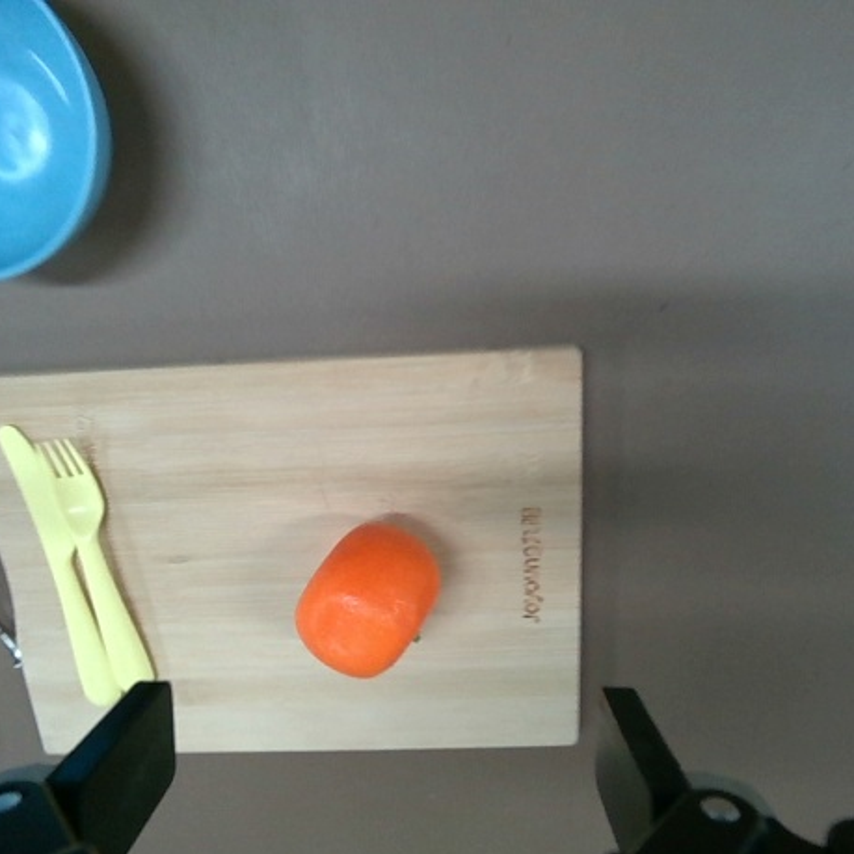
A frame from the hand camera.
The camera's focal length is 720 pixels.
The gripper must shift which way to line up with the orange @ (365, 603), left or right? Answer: Left.
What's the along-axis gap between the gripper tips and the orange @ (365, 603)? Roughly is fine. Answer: About 0.17m.
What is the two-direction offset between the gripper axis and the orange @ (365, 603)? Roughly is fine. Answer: 0.02m to the left / 0.02m down.
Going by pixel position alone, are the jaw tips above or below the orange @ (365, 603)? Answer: Below.
